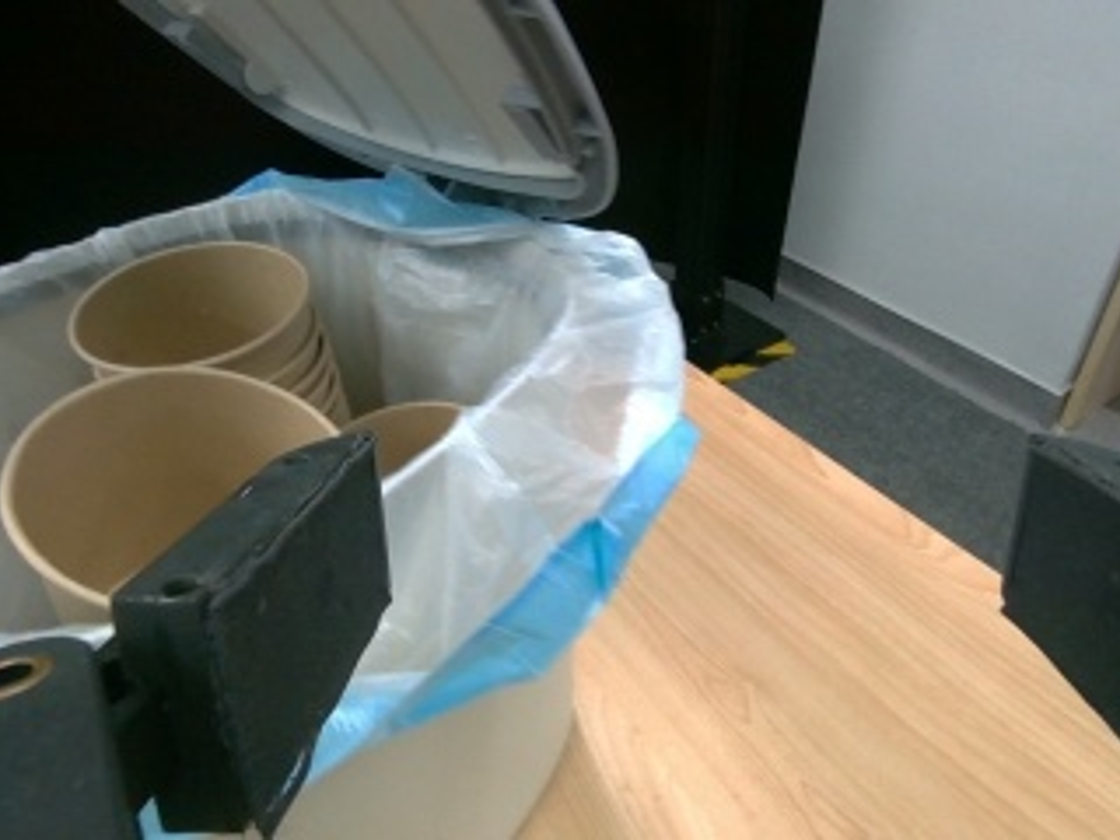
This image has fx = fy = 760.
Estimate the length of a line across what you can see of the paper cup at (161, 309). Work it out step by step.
Actual size ≈ 7.7 cm
Opposite edges: (75, 309), (309, 309)
Size in pixels = 309 - 75 = 234 px
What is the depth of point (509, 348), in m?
0.278
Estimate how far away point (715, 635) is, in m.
0.425
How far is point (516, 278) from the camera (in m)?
0.262
